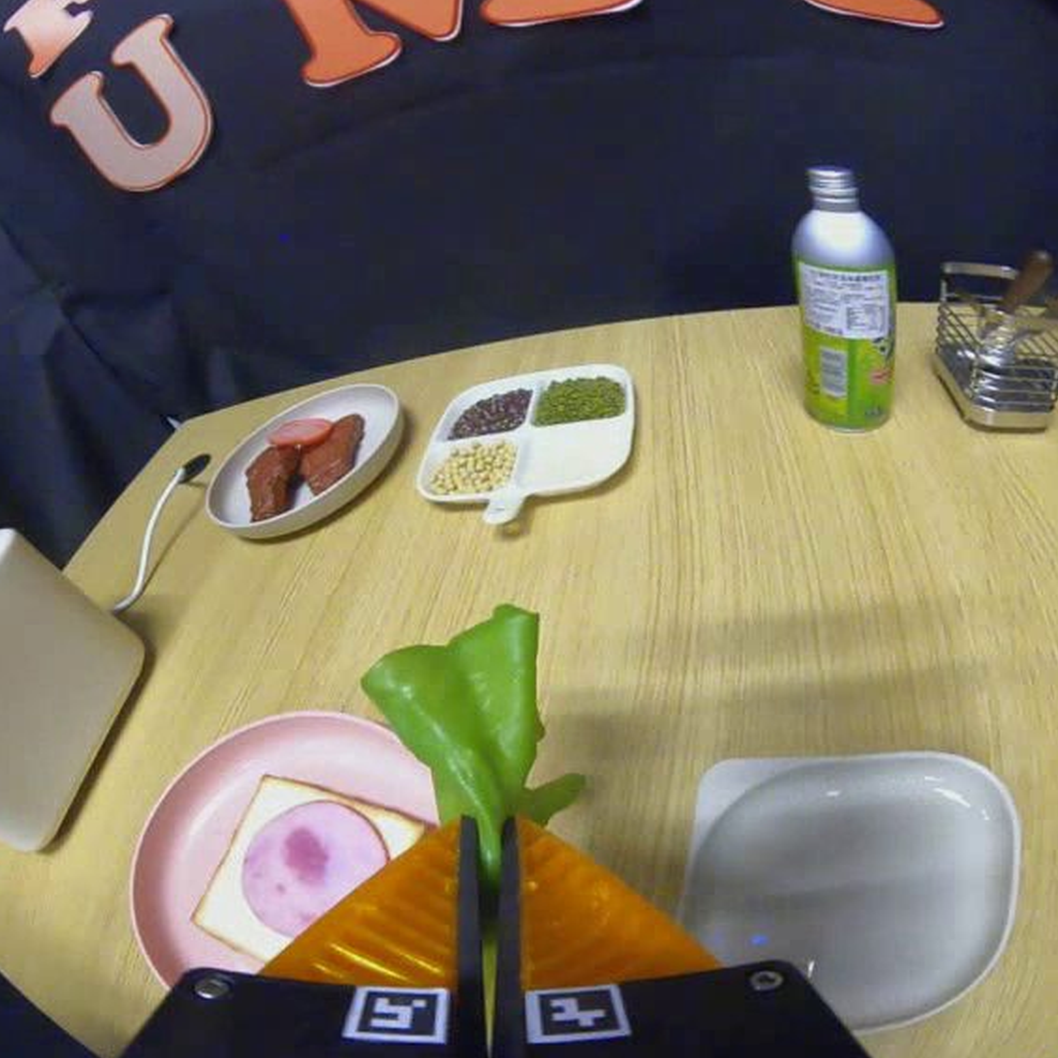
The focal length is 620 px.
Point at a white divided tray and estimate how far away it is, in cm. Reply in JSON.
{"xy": [586, 460], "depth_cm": 40.7}
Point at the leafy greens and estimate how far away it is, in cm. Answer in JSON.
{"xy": [475, 719], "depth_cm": 14.8}
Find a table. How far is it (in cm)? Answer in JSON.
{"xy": [867, 588], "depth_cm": 27.4}
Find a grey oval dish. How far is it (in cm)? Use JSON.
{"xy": [381, 423], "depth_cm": 55.1}
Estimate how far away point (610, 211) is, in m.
0.529
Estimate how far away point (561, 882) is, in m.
0.108
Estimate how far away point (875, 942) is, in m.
0.161
